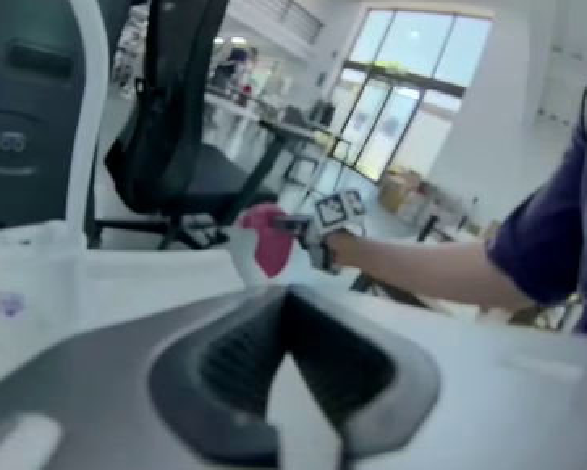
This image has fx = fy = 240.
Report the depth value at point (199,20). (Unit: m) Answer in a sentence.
Point (199,20) has a depth from the camera of 0.35 m.
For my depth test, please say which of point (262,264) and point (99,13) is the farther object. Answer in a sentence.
Ranking point (262,264) and point (99,13) by depth, the farther comes out as point (262,264).
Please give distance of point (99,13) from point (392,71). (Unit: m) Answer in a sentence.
Measured point to point, point (99,13) and point (392,71) are 5.64 m apart.
